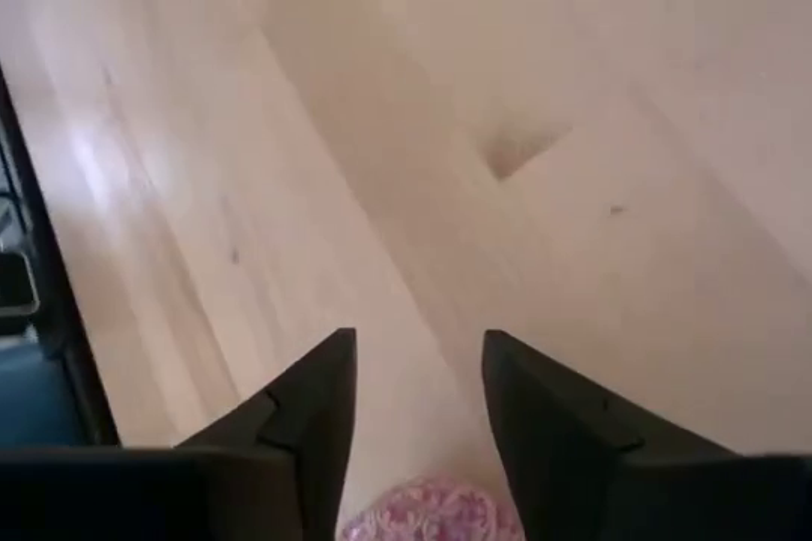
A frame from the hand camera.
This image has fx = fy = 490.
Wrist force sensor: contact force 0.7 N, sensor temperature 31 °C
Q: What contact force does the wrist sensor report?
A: 0.7 N
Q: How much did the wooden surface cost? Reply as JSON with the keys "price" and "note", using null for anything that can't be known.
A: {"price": null, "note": "The photo can't show what the wooden surface cost."}
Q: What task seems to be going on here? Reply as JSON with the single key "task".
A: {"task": "possibly picking up or placing the pink patterned item, though one photo can't confirm it"}
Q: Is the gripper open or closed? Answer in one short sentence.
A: The gripper is open.
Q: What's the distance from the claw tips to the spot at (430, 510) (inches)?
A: From the end effector fingertips to the spot at (430, 510) it is 3.2 in.
